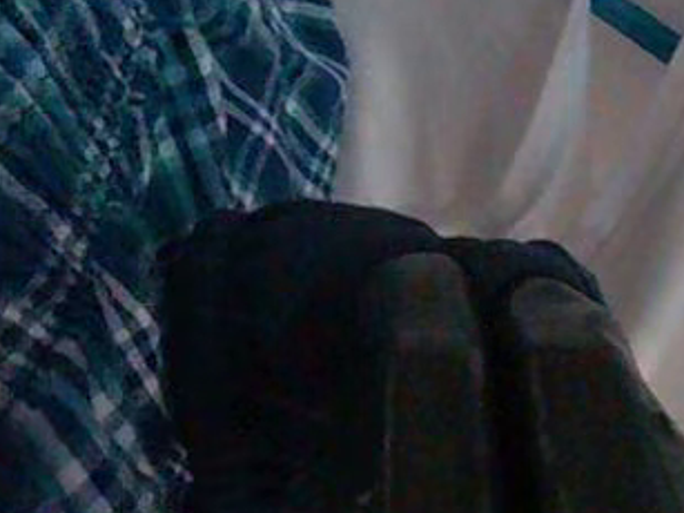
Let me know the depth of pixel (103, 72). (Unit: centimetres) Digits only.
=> 12
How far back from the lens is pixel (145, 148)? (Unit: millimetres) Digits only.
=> 131
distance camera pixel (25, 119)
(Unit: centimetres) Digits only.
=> 11
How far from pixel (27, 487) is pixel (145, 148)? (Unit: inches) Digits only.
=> 2
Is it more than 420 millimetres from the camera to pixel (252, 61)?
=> no
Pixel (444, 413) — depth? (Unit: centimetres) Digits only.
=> 7
